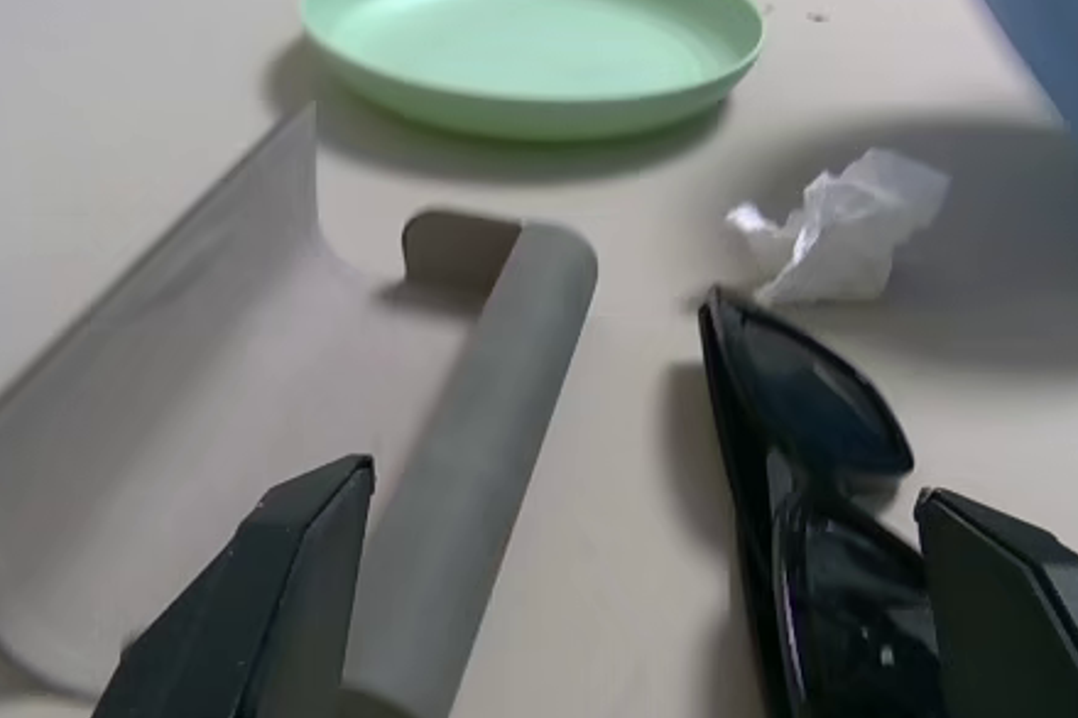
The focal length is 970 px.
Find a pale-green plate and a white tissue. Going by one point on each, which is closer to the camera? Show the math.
Pale-green plate: pixel (508, 37), depth ≈ 42.4 cm
White tissue: pixel (858, 214), depth ≈ 27.5 cm
Comparison: 27.5 < 42.4
Closer to the camera: white tissue
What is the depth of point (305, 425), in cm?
24.3
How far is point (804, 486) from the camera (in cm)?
21.0
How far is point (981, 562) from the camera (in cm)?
10.8
